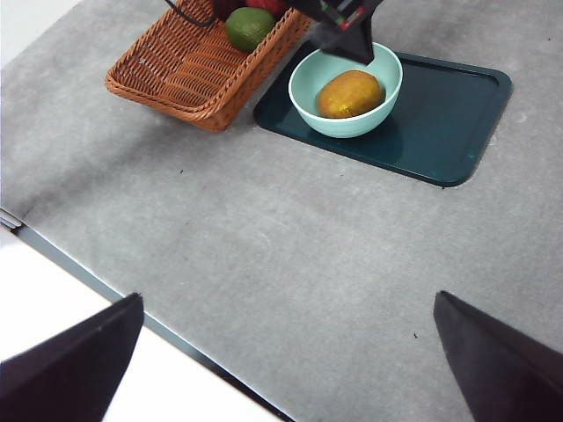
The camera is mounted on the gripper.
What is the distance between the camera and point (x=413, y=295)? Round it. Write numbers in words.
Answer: Thirty-five centimetres.
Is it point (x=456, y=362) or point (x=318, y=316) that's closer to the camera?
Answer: Point (x=456, y=362).
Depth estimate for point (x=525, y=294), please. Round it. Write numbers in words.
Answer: Thirty-three centimetres.
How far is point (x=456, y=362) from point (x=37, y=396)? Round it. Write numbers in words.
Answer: Ten centimetres.
